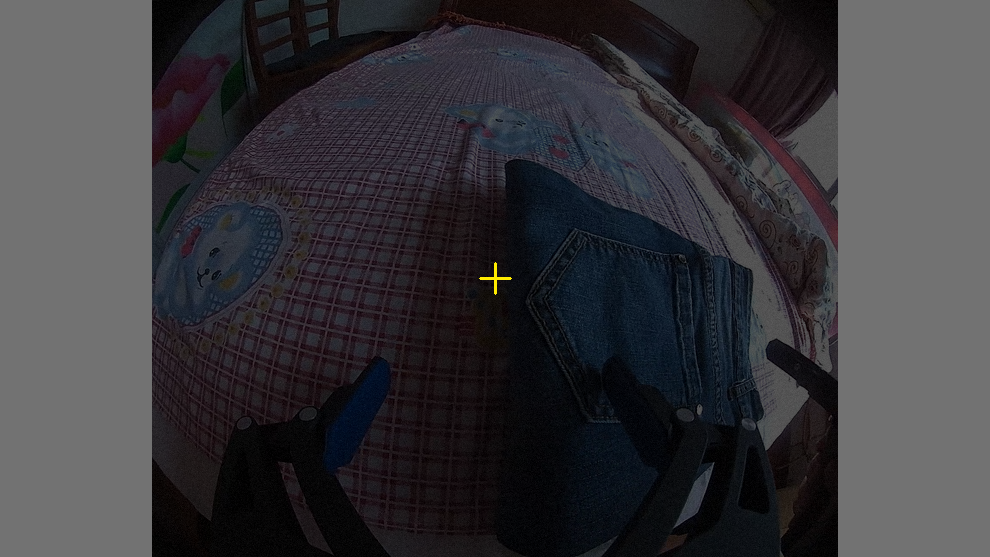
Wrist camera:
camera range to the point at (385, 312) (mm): 144
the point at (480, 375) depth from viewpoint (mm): 141
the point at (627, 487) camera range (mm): 89
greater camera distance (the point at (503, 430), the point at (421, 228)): point at (421, 228)
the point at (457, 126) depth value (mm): 263
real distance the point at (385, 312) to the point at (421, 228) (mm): 68
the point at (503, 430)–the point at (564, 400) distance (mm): 48
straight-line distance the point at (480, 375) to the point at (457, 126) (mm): 268
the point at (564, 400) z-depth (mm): 101
